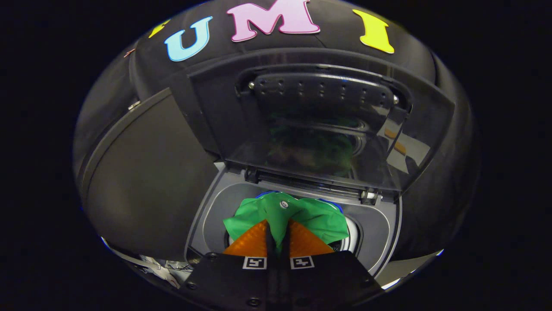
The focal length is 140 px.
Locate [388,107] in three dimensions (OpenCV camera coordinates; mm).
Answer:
(109, -63, 100)

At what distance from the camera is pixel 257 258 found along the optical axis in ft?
0.215

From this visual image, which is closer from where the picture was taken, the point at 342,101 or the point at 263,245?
the point at 263,245

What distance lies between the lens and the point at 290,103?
0.141 m

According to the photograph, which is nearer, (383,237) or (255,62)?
(255,62)

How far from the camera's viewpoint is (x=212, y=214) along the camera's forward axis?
0.261 metres

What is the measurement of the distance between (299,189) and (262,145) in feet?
0.393

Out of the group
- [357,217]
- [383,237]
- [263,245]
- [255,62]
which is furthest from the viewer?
[357,217]

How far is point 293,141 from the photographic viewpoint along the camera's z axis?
19.3 centimetres

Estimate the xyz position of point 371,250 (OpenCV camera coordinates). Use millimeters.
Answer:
(174, 193, 171)

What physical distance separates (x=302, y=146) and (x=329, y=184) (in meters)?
0.108

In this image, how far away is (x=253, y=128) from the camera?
19.9cm

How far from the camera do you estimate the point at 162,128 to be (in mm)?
166

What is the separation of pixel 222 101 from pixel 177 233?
31.2 centimetres

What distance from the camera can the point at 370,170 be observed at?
0.184 m

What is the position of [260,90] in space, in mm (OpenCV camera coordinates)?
(-21, -90, 135)

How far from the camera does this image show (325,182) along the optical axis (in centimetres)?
24.6

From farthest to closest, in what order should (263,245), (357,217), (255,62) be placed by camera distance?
(357,217)
(255,62)
(263,245)

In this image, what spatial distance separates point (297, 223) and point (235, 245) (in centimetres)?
6.6

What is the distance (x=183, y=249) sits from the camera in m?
0.211

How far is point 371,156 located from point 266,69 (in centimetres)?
17.8

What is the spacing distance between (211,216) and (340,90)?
12.96 inches

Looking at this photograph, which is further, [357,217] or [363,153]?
[357,217]
